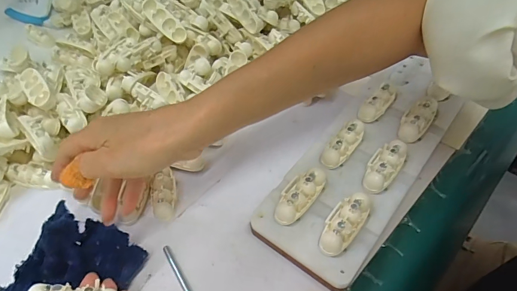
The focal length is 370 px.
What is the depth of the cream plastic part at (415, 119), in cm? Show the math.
Endpoints: (431, 97), (402, 141)
True span ≈ 5.4 cm
Span in the image = √((431 − 402)² + (141 − 97)²) = 53 px
Distance = focal length × true span / span in the image = 370 × 5.4 / 53 = 37.7 cm
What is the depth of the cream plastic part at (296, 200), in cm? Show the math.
Endpoints: (320, 169), (277, 222)
True span ≈ 6.2 cm
Span in the image = √((320 − 277)² + (222 − 169)²) = 68 px
Distance = focal length × true span / span in the image = 370 × 6.2 / 68 = 33.7 cm
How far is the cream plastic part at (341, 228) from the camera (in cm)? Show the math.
Endpoints: (365, 193), (323, 253)
True span ≈ 6.2 cm
Span in the image = √((365 − 323)² + (253 − 193)²) = 73 px
Distance = focal length × true span / span in the image = 370 × 6.2 / 73 = 31.4 cm
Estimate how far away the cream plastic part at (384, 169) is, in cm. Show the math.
Endpoints: (401, 140), (367, 190)
True span ≈ 5.7 cm
Span in the image = √((401 − 367)² + (190 − 140)²) = 60 px
Distance = focal length × true span / span in the image = 370 × 5.7 / 60 = 35.1 cm
